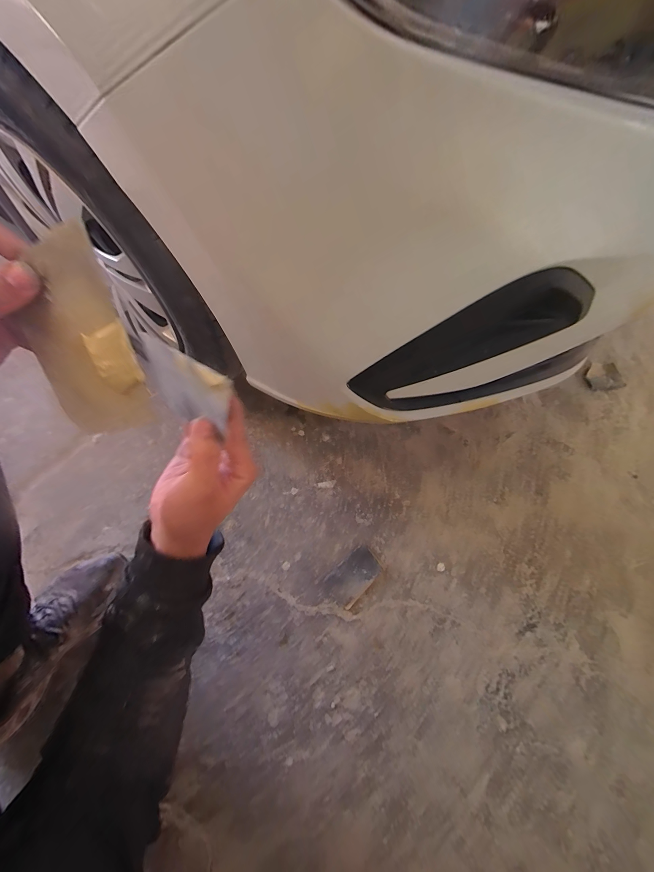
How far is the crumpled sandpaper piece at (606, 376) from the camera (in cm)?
89.4
